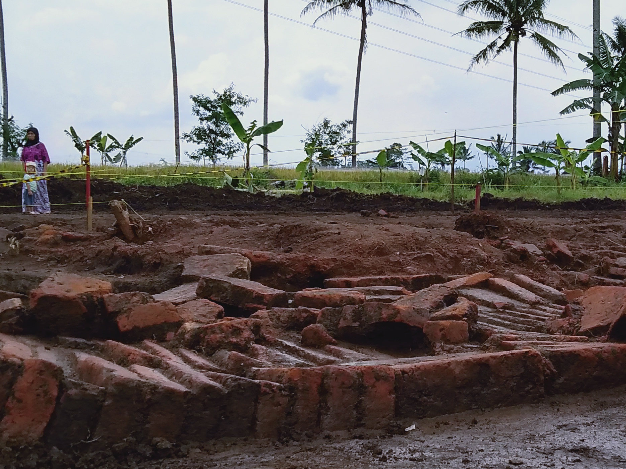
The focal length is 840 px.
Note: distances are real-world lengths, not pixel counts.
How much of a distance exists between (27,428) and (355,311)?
6.83 feet

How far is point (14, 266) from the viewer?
871cm

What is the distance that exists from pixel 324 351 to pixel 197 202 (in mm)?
12671

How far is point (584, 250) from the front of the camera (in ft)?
30.3

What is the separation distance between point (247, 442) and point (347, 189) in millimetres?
17218

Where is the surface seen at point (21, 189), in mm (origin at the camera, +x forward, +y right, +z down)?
(17559, -5680, -850)

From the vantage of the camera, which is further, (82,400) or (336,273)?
(336,273)

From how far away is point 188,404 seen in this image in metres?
3.93

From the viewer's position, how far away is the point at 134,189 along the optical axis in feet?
64.0

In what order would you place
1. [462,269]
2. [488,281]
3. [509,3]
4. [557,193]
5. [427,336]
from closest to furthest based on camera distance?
[427,336]
[488,281]
[462,269]
[557,193]
[509,3]

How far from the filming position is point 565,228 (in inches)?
464

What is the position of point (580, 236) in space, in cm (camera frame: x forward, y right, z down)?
(1100, 361, 2)

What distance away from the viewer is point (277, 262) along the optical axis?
23.4 feet

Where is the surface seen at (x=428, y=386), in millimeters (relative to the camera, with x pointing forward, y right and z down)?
(4264, 600, 789)

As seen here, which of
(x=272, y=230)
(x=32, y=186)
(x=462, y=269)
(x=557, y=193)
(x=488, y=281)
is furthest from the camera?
(x=557, y=193)

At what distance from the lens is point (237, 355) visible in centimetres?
444

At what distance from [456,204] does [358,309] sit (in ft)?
40.4

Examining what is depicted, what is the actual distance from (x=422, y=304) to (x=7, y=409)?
103 inches

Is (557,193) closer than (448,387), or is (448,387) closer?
(448,387)

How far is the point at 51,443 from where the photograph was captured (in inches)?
148

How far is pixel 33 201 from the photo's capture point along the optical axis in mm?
15716

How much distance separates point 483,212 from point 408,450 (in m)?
7.37

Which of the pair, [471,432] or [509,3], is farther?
[509,3]
